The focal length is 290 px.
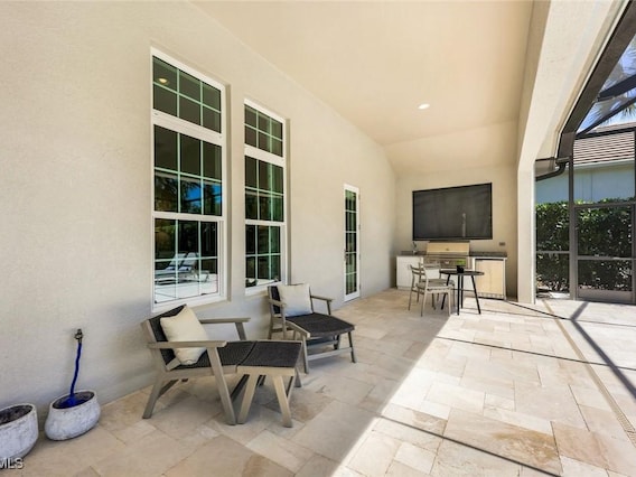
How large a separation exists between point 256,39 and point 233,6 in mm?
519

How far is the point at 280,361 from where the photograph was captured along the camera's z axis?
83.0 inches

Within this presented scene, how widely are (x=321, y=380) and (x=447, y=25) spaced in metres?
3.78

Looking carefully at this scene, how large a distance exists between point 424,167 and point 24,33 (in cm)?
751

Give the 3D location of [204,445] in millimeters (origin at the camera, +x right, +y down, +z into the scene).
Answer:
(-717, 1300, 1817)

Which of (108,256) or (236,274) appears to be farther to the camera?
(236,274)

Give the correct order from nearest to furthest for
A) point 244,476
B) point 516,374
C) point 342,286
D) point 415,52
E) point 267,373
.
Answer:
point 244,476
point 267,373
point 516,374
point 415,52
point 342,286

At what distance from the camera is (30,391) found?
1.85 m

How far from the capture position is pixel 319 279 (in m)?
4.83

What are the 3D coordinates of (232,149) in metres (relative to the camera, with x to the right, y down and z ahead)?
(-0.98, -1.02, 3.32)

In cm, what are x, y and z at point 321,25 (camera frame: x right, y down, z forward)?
(3, -223, 309)

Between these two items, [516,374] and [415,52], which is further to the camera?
[415,52]

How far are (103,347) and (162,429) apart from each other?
80 cm

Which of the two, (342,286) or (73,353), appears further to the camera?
(342,286)

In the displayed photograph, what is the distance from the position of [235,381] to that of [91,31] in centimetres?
305

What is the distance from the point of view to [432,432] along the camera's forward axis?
6.51 ft

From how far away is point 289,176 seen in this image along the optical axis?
4286 millimetres

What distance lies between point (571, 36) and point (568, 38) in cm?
3

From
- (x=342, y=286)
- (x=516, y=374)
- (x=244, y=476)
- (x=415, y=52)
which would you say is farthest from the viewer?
(x=342, y=286)

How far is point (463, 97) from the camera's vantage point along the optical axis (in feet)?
15.9

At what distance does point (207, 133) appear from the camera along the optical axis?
314 cm

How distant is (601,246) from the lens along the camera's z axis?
6.18 m

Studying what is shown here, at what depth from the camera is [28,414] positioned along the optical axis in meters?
1.67
